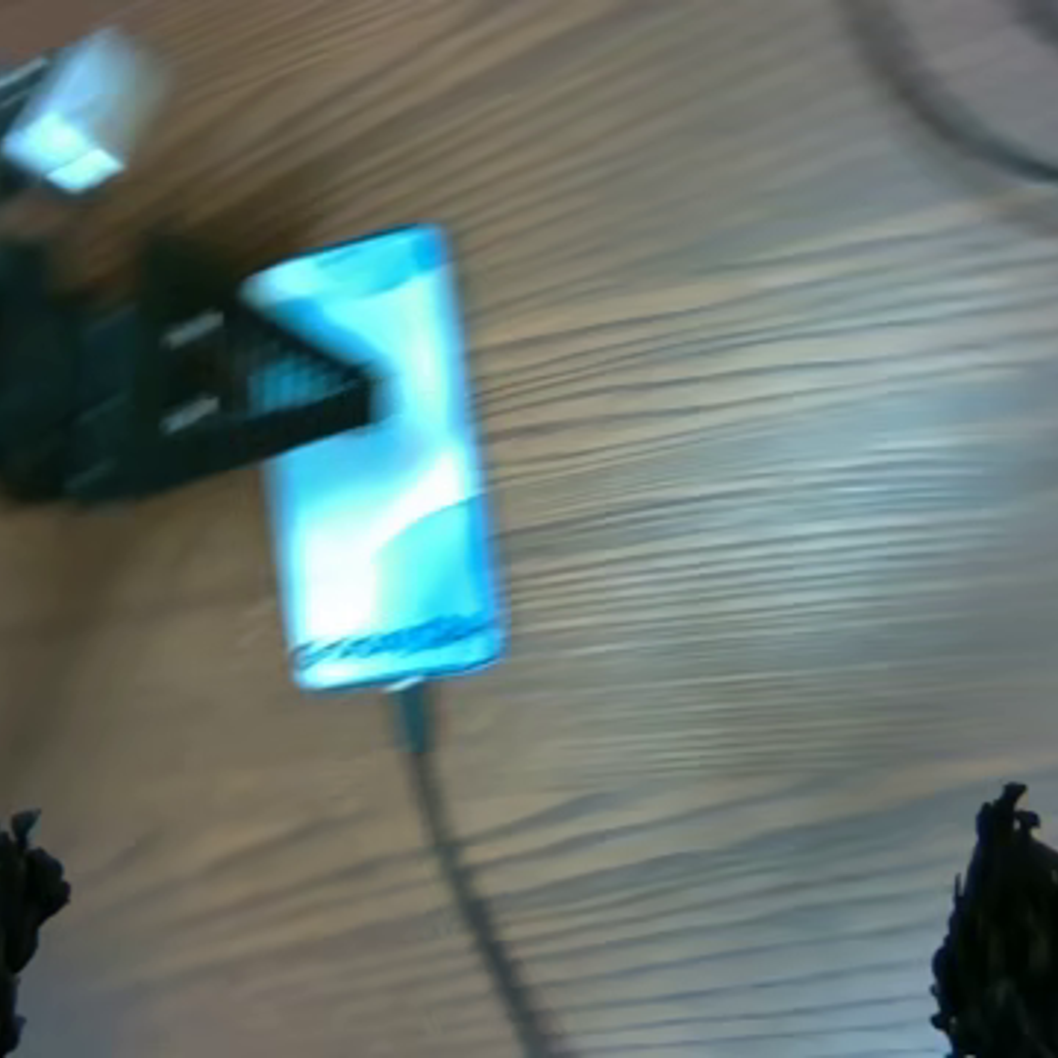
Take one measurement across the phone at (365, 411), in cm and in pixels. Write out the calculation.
Physical size ≈ 15.7 cm
Endpoints: (342, 248), (403, 682)
Apparent size = √((403 − 342)² + (682 − 248)²) = 438 px
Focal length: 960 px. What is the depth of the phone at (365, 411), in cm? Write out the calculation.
Distance from the camera = focal length × physical size / apparent size = 960 × 15.7 / 438 = 34.4 cm
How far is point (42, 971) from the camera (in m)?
0.393
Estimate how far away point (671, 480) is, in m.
0.311
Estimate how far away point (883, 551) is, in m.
0.288
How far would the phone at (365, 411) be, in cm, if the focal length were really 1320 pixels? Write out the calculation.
Distance from the camera = focal length × physical size / apparent size = 1320 × 15.7 / 438 = 47.3 cm
